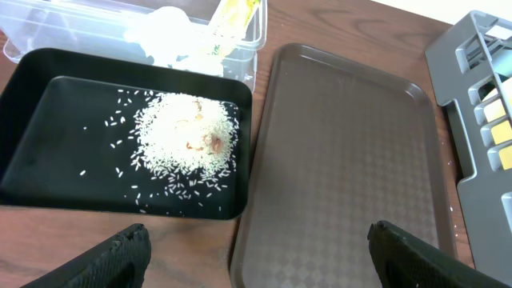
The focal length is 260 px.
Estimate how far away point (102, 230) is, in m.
0.276
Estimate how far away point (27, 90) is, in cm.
29.9
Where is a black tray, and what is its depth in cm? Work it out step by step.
Location: (61, 95)
Opposite edges: (119, 211), (129, 63)
Size in the image = sqrt((129 - 119)**2 + (211 - 63)**2) = 148 px
Real size ~ 18.2 cm
Distance = focal length * real size / size in the image = 260 * 18.2 / 148 = 32.0 cm
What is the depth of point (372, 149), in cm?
40.7
